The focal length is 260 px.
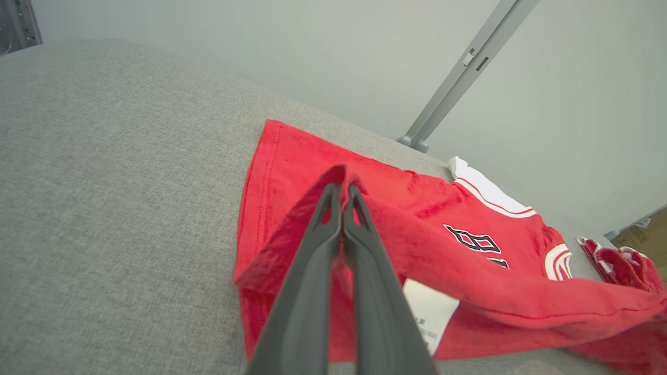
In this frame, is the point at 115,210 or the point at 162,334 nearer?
the point at 162,334

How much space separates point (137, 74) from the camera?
0.870 ft

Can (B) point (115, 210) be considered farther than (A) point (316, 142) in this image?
No

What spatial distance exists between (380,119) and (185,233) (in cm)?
57.8

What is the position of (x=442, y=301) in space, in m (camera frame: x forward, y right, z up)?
(0.117, 0.051, -0.058)

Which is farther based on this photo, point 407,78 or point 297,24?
point 407,78

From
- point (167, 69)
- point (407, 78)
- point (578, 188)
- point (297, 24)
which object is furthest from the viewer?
point (578, 188)

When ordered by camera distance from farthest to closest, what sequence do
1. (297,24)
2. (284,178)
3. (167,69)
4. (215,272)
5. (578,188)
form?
(578,188) → (297,24) → (167,69) → (284,178) → (215,272)

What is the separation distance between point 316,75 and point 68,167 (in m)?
0.507

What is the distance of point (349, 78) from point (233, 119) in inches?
15.62

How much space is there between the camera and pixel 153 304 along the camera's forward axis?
0.138 m

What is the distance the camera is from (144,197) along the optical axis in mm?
174

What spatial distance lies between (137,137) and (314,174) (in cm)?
15.4

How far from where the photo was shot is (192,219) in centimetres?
17.7

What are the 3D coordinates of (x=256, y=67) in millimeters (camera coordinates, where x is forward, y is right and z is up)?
(584, -175, 257)

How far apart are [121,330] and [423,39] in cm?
63.4

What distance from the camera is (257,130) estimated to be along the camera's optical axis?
268 mm

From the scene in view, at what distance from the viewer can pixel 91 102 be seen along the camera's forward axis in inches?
8.45

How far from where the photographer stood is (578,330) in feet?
0.455

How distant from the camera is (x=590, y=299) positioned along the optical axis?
14.2 cm

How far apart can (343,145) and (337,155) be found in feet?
0.122

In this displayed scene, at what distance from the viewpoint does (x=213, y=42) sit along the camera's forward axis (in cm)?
54.9

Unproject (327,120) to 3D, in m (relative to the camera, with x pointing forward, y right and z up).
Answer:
(0.349, -0.006, 0.081)
